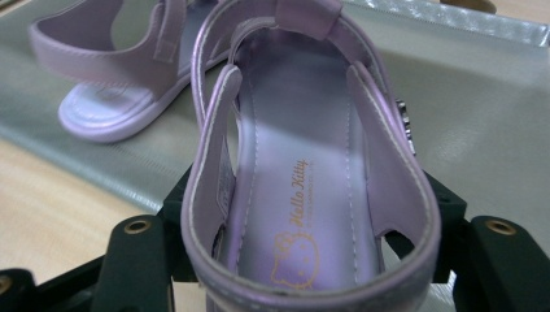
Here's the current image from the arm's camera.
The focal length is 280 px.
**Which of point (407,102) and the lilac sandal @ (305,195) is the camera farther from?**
point (407,102)

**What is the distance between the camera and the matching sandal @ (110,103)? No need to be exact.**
16 cm

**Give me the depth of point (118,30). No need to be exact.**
23 cm

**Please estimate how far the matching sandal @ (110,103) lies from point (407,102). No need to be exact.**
19 cm

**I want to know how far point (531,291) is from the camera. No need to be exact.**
5 cm

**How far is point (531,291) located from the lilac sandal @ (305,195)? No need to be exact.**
6 cm

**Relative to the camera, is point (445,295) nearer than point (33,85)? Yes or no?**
yes

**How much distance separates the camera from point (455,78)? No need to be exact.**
20 cm

